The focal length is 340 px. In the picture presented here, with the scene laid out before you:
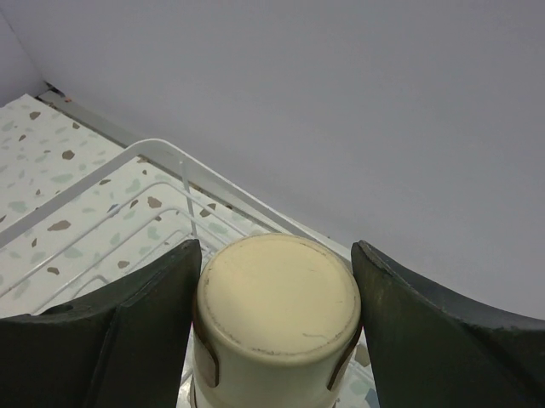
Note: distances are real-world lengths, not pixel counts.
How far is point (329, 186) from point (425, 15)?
15.6 centimetres

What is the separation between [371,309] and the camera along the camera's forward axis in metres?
0.123

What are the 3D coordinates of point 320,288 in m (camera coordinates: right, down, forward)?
(0.015, 0.028, 0.119)

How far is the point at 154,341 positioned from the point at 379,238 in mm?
241

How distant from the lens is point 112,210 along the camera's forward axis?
13.68 inches

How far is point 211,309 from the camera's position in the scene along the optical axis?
4.20 inches

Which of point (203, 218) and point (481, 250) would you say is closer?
point (481, 250)

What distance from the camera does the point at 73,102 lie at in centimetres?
50.3

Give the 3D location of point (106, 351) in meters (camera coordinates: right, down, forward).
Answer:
(-0.037, 0.030, 0.070)

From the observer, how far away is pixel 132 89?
1.274 feet

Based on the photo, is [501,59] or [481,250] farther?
[481,250]

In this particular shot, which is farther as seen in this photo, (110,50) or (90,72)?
(90,72)

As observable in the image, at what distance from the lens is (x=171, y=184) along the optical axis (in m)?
0.368

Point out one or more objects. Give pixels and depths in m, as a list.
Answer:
- small cream cup (277,297): 0.114 m

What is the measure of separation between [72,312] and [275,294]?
0.202ft

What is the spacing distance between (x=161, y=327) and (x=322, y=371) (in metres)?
0.052

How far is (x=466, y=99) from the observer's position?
0.177 meters

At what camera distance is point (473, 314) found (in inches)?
2.76
